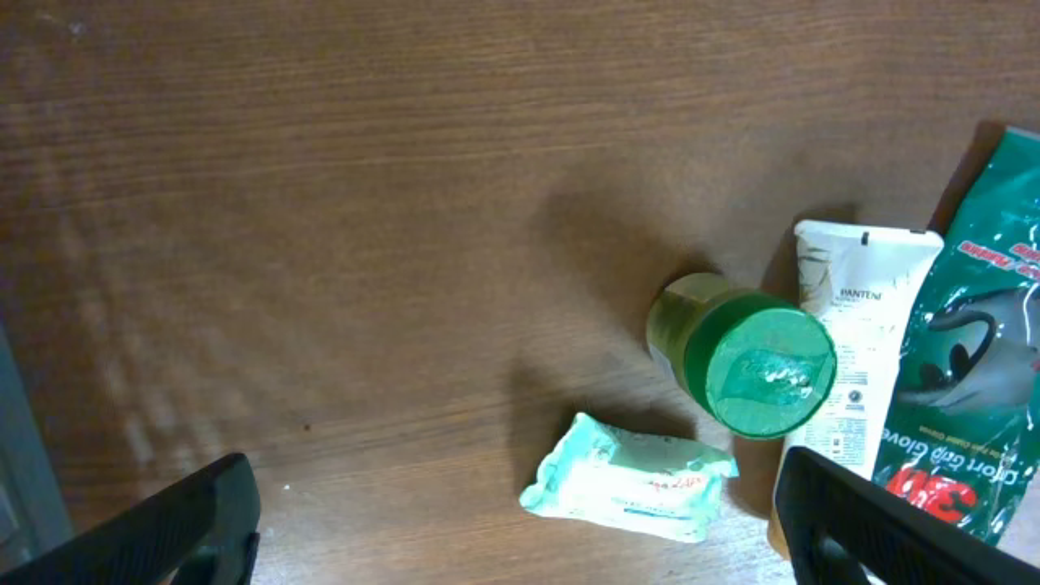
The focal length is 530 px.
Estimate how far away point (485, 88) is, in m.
0.282
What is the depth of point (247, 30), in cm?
26.5
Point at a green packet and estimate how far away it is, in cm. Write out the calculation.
Position in the image: (623, 480)
Edges: (544, 460), (718, 503)
Span in the image = √((718 - 544)² + (503 - 460)²) = 179 px
Real span ≈ 11.0 cm
Distance from the camera = focal length · real span / span in the image = 530 · 11.0 / 179 = 32.6 cm
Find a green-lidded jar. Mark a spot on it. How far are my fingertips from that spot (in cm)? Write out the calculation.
Where the fingertips would meet: at (516, 480), depth ≈ 9.5 cm
Green-lidded jar: at (741, 348), depth ≈ 23.9 cm
Ahead = object depth - fingertip depth = 23.9 - 9.5 = 14.4 cm
Right of the fingertips ≈ 10.1 cm
Down from the fingertips ≈ -0.9 cm
Total distance = √(ahead² + right² + down²) = √(14.4² + 10.1² + (-0.9)²) = 17.6 cm
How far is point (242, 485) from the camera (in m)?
0.091
